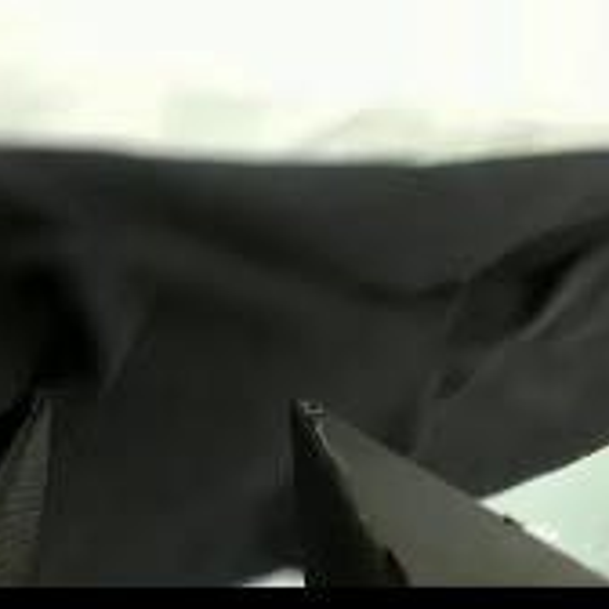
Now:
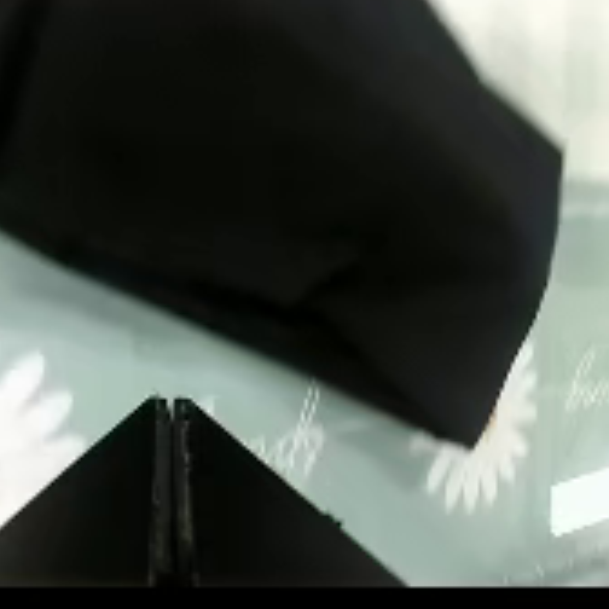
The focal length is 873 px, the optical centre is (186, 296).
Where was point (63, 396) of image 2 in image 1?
out of view
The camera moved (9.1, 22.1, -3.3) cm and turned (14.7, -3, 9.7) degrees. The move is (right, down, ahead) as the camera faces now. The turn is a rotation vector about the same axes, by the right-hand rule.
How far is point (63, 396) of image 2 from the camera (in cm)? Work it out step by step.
Same point in image 1: out of view, so can't triangulate
Estimated depth ≈ 31.9 cm
